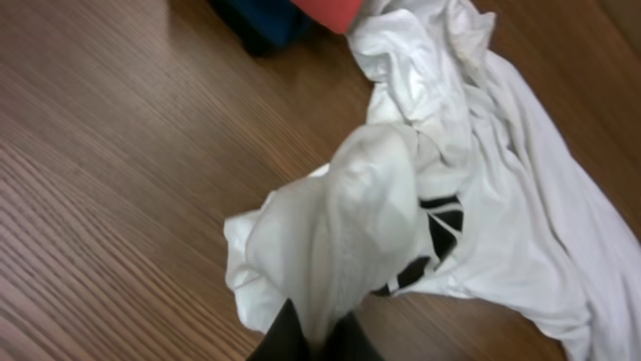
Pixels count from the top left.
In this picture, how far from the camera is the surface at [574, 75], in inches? Relative to the camera, the surface at [574, 75] sits at a depth of 13.9in.
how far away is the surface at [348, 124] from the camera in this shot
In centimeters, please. Along the camera's viewing axis, the surface at [348, 124] is 29.5cm out.
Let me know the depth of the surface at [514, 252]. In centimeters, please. The surface at [514, 252] has a depth from the camera of 31.8cm.
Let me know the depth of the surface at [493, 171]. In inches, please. The distance between the lens and the surface at [493, 171] is 12.4in.
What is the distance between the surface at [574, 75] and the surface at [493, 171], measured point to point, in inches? Going straight from the surface at [574, 75] to the surface at [493, 171] covers 6.2in.
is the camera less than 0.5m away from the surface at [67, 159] yes
